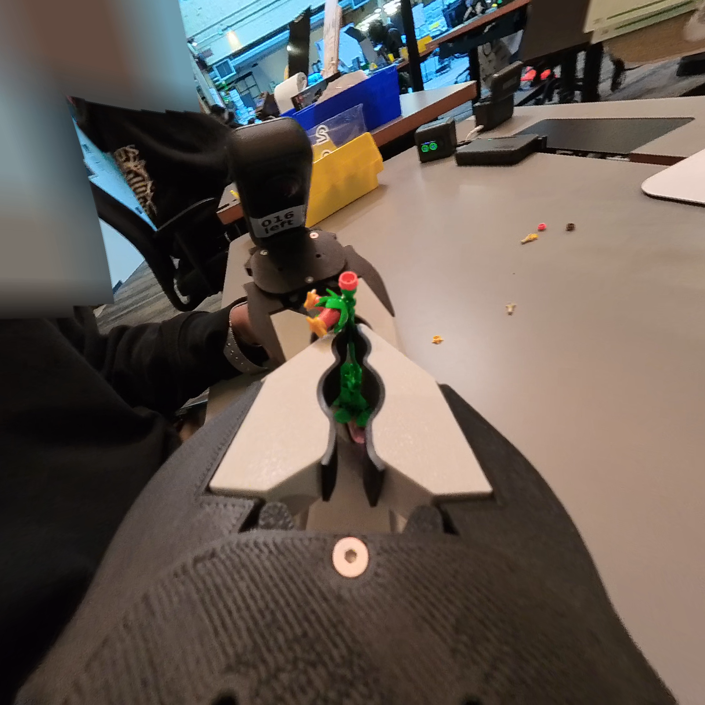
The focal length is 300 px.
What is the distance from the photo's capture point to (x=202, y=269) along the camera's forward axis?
1.070m

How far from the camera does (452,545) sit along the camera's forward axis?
0.168 feet

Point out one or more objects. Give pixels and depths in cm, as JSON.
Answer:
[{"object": "desk", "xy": [572, 343], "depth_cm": 22.2}]

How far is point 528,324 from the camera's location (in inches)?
9.80

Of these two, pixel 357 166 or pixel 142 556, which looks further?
pixel 357 166

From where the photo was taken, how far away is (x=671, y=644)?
0.382 ft

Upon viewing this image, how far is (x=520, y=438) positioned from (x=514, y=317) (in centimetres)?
11.6

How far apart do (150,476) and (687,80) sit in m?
3.489

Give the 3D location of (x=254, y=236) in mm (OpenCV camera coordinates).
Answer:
(-73, -86, 221)

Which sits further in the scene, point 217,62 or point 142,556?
point 217,62

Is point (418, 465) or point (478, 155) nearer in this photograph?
point (418, 465)

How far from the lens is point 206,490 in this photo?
6.4cm

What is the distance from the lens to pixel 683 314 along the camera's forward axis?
20.6 centimetres

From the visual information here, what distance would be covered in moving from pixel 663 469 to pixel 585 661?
174 millimetres

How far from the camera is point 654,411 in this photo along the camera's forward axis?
173mm

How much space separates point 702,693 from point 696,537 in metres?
0.056

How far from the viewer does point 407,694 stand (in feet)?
0.122

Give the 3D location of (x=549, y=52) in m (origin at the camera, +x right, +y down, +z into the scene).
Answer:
(0.175, -0.267, 0.264)
